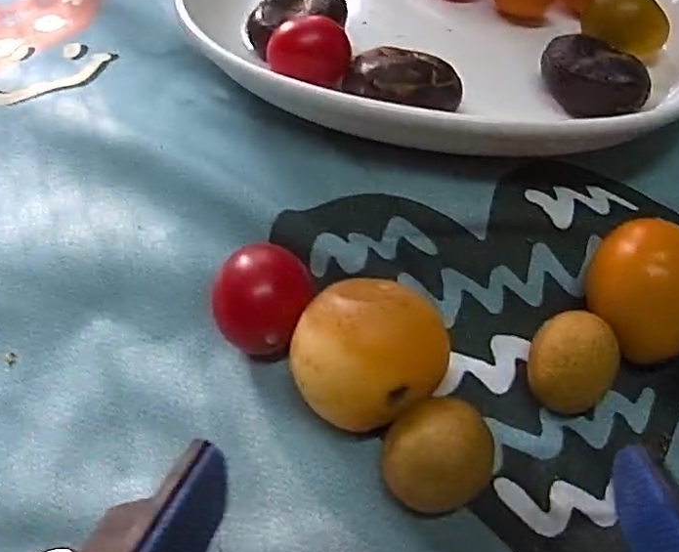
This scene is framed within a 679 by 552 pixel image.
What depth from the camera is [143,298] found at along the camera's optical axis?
7.04 inches

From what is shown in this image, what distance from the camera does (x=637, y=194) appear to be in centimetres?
20.5

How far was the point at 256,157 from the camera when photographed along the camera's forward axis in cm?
21.2

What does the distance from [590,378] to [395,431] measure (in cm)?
5.3

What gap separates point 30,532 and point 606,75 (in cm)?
24.4

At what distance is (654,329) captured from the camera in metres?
0.148

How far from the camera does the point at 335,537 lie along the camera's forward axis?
5.35 inches

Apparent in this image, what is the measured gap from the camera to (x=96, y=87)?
248 mm

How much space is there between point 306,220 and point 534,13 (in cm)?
16.9

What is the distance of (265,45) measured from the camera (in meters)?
0.234

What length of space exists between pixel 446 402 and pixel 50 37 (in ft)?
0.917

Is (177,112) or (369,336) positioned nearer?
(369,336)

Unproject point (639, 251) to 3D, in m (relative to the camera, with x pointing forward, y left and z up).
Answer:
(0.150, -0.082, 0.007)

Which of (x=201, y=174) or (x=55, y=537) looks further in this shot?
(x=201, y=174)

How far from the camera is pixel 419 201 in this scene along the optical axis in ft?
0.630

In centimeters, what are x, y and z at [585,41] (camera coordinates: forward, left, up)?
(21.9, -9.9, 9.8)

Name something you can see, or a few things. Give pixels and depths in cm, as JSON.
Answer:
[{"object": "red tomato", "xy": [259, 299], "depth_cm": 15.6}, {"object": "small yellow fruit", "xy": [439, 455], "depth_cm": 12.7}, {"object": "yellow-orange fruit", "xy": [370, 352], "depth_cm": 13.7}, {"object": "orange fruit", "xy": [645, 288], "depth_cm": 14.7}]
